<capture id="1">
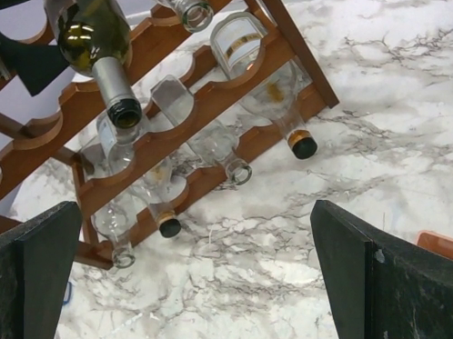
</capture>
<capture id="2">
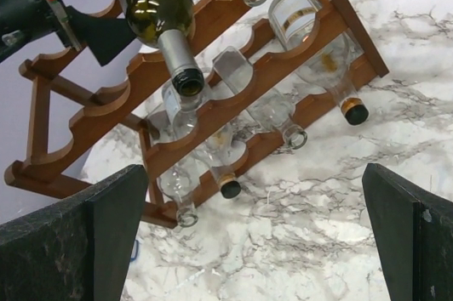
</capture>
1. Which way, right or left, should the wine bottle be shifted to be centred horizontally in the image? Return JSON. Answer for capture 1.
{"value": "right"}
